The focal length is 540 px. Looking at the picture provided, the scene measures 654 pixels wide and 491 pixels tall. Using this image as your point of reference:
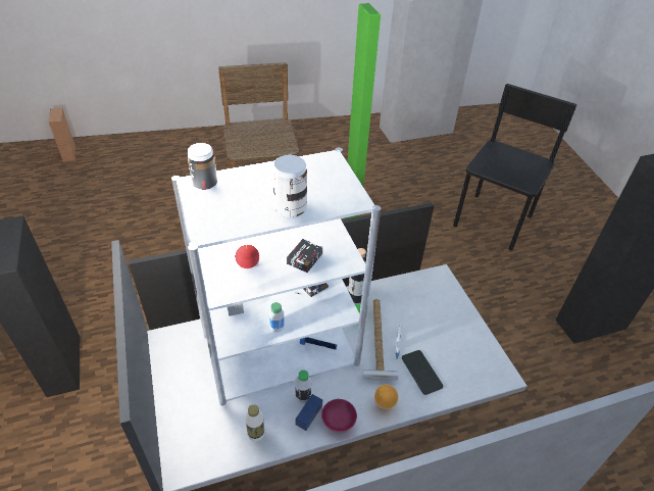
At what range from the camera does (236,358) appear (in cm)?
172.6

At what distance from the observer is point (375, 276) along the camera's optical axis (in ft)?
7.523

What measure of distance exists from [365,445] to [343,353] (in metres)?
0.893

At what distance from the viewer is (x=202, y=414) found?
5.231 ft

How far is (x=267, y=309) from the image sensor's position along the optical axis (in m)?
1.600

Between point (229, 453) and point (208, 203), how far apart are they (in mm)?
723

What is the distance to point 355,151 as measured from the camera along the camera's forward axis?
2.635 meters

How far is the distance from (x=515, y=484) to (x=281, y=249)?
0.834m

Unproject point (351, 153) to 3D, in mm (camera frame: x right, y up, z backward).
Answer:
(122, 464, -2701)

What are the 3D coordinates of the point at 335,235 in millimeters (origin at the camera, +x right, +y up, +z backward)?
(23, 29, -1527)

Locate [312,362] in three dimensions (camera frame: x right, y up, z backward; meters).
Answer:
(-0.046, -0.376, -1.725)

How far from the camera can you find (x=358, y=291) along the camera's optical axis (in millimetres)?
1877

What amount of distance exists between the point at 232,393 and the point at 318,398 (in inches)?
10.48

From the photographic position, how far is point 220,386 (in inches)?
60.89

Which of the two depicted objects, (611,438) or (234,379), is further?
(234,379)

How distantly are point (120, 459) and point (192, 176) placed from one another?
5.394ft

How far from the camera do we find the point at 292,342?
5.837ft

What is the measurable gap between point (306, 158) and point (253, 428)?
0.752 metres

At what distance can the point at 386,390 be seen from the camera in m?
1.598
